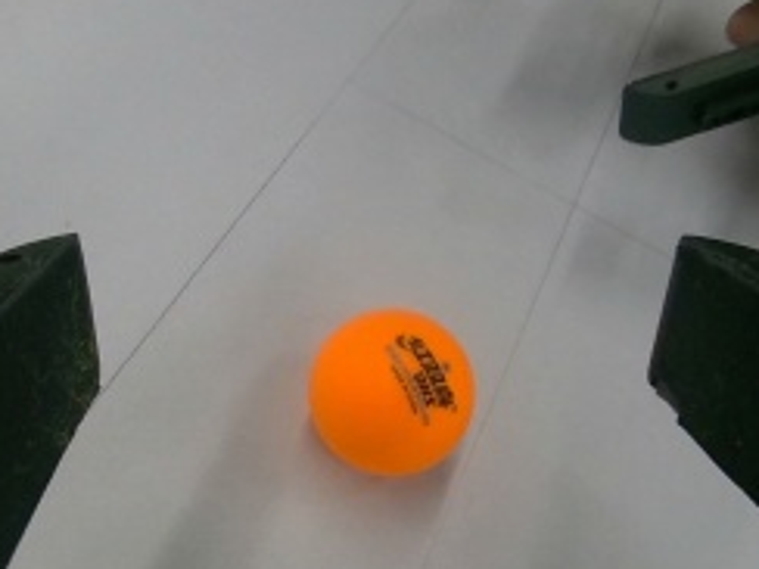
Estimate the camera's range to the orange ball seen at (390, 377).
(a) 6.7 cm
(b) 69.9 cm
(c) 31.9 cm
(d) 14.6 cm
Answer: d
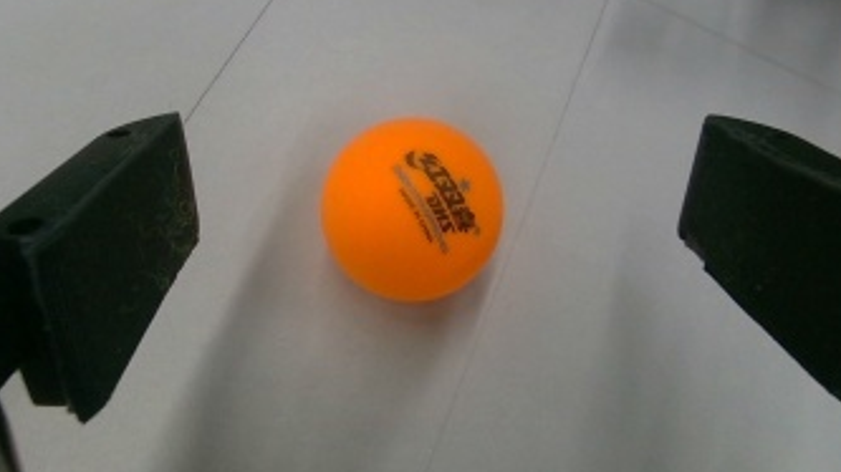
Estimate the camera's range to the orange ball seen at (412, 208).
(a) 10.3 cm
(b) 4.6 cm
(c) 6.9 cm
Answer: a
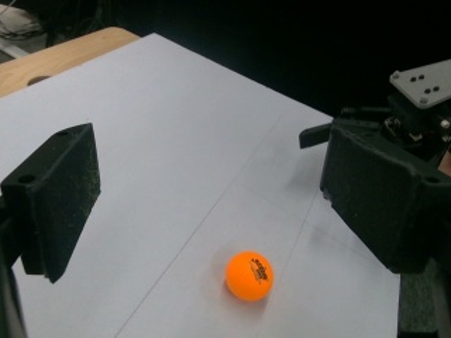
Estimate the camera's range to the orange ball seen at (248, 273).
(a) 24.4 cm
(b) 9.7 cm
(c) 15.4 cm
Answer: a
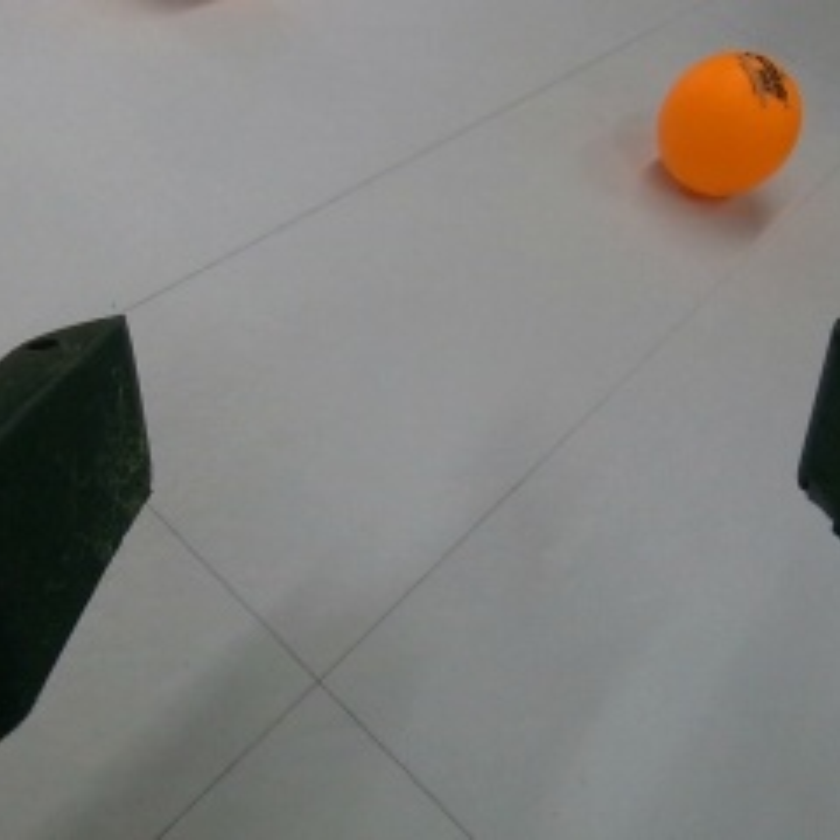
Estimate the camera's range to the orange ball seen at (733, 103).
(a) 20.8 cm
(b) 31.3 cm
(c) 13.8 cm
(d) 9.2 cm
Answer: a
